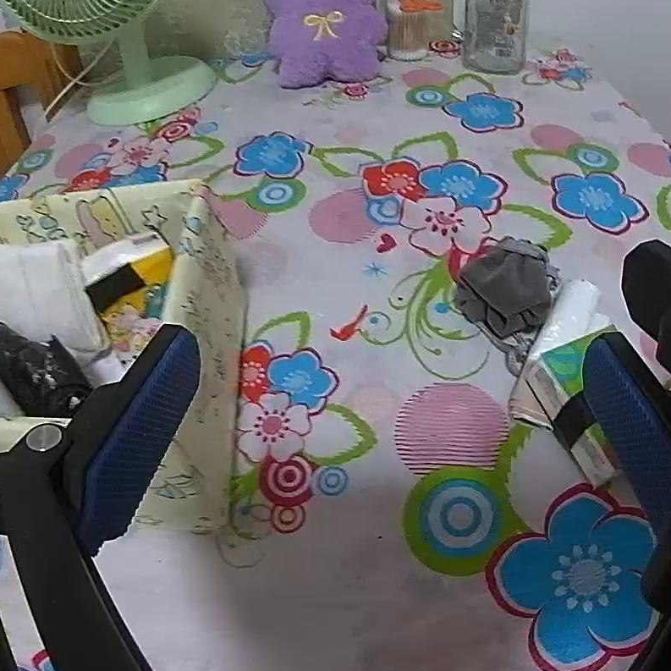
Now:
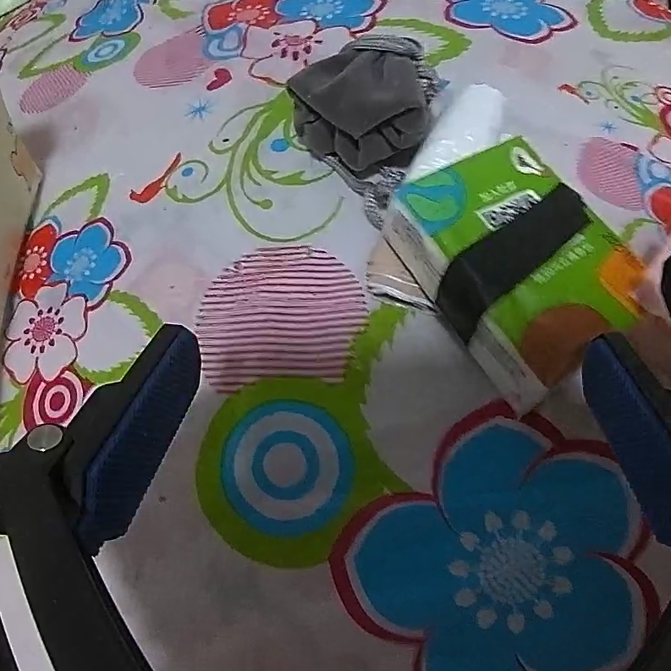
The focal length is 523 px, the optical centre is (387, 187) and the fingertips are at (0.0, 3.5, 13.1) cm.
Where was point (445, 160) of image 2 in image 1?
[566, 337]
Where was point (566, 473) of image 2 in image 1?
[619, 525]
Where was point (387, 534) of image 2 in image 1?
[517, 556]
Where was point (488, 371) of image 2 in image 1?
[582, 465]
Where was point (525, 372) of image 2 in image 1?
[604, 461]
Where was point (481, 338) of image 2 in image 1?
[581, 443]
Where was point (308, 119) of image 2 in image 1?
[471, 298]
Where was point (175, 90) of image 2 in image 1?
[351, 248]
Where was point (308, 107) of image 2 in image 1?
[473, 291]
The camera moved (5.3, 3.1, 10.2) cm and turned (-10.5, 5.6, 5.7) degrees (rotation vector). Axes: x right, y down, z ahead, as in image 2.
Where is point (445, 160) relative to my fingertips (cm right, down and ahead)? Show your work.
Same point in image 1: (566, 337)
Lens distortion: too large to triangulate
Depth ~ 18.4 cm
Right of the camera = (x - centre x) * depth / focal length = (445 - 387) * 18.4 / 523 = 2.0 cm
Down from the camera = (y - centre y) * depth / focal length = (160 - 187) * 18.4 / 523 = -0.9 cm
From the fingertips = (right, down, depth) - fingertips = (2.0, -0.9, 18.4) - (0.0, 3.5, 13.1) = (2.0, -4.4, 5.3) cm
Between the fingers? no
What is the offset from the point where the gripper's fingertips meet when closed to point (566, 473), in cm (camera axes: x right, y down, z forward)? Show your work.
Same point in image 1: (619, 525)
Lens distortion: too large to triangulate
Depth ~ 12.0 cm
Right of the camera ~ 4.8 cm
Down from the camera ~ 7.7 cm
From the fingertips = (right, down, depth) - fingertips = (4.8, 7.7, 12.0) - (0.0, 3.5, 13.1) = (4.8, 4.2, -1.1) cm
Between the fingers? no
